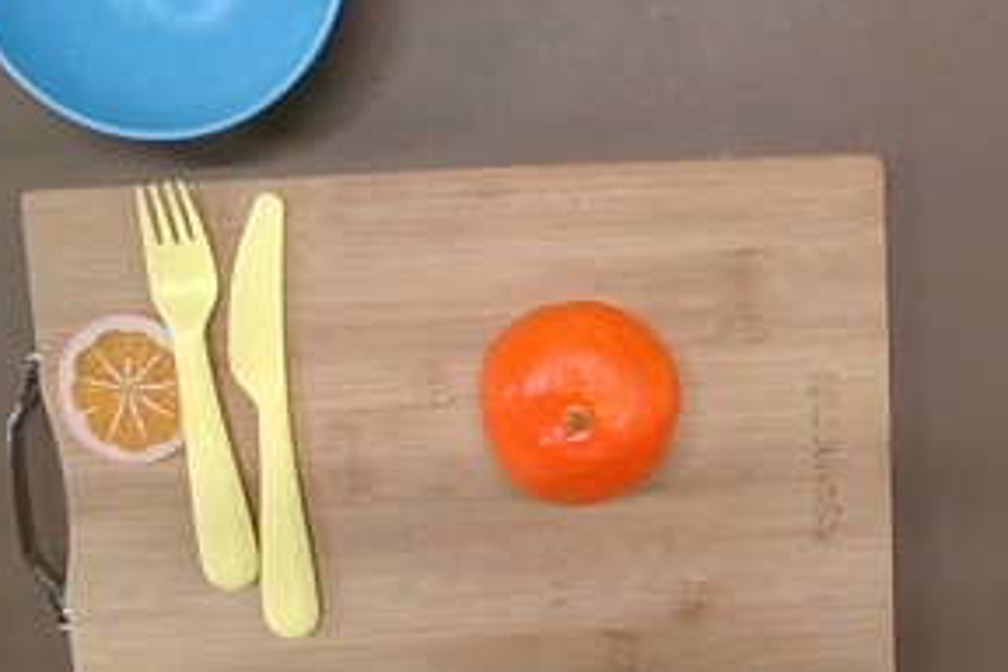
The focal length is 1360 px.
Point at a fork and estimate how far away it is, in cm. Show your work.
Location: (183, 278)
Edge pixels: (166, 182), (240, 585)
Apparent size = sqrt((240 - 166)^2 + (585 - 182)^2) = 410 px
Actual size ≈ 15.8 cm
Distance from the camera = focal length * actual size / apparent size = 1360 * 15.8 / 410 = 52.4 cm
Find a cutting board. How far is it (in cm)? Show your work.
Location: (705, 610)
Edge pixels: (66, 484), (888, 449)
Apparent size = sqrt((888 - 66)^2 + (484 - 449)^2) = 823 px
Actual size ≈ 32.3 cm
Distance from the camera = focal length * actual size / apparent size = 1360 * 32.3 / 823 = 53.4 cm
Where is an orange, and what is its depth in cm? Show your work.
Location: (582, 383)
Edge pixels: (581, 302), (581, 502)
Apparent size = 502 - 302 = 200 px
Actual size ≈ 7.2 cm
Distance from the camera = focal length * actual size / apparent size = 1360 * 7.2 / 200 = 49.0 cm
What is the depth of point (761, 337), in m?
0.532
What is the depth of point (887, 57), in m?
0.531
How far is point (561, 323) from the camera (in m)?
0.490
